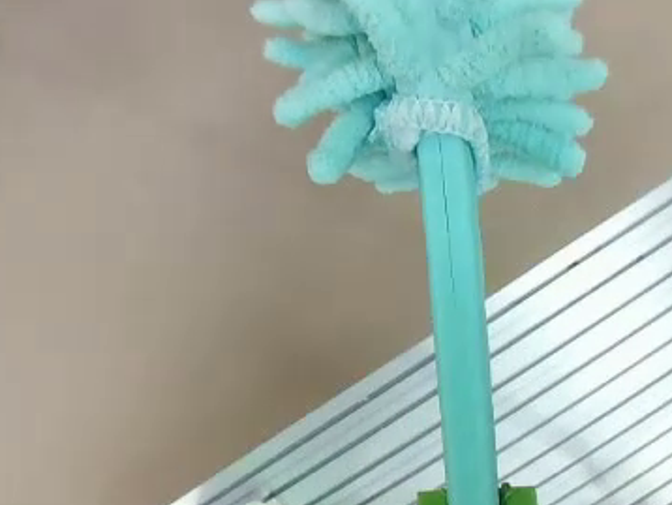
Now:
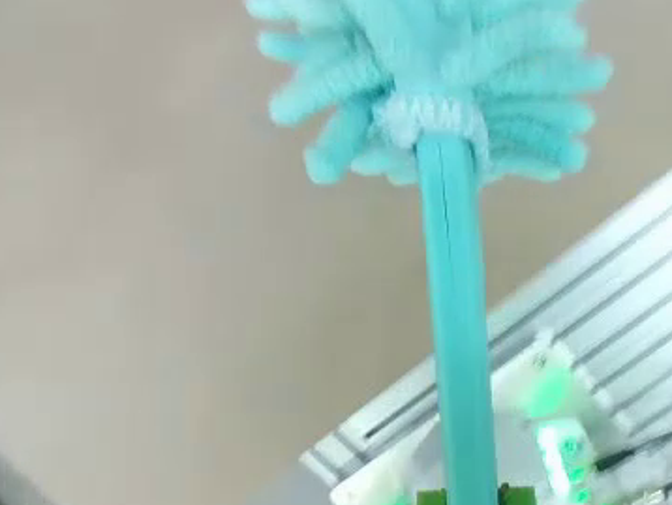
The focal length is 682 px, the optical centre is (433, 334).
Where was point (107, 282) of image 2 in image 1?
out of view
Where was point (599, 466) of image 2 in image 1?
out of view
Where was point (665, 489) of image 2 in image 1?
out of view
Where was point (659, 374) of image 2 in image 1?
out of view
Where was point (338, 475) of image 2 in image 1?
out of view
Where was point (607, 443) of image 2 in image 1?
out of view
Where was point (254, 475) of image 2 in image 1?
out of view
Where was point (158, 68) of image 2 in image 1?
out of view
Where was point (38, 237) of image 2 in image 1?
out of view
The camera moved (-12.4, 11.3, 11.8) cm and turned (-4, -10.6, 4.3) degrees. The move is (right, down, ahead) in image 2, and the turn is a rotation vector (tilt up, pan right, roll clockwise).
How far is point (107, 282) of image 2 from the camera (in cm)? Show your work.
Same point in image 1: out of view, so can't triangulate
Depth ≈ 36.7 cm
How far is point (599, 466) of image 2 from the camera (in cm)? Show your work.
Same point in image 1: out of view, so can't triangulate
Depth ≈ 52.7 cm
